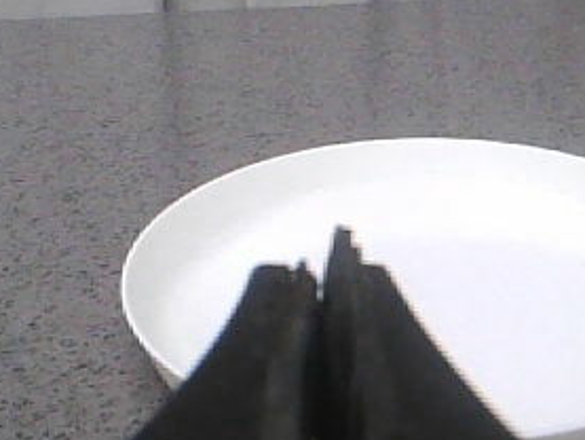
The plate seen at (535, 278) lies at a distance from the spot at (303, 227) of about 86 mm.
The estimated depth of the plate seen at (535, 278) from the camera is 342 mm.
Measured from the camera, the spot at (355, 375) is 96 mm away.
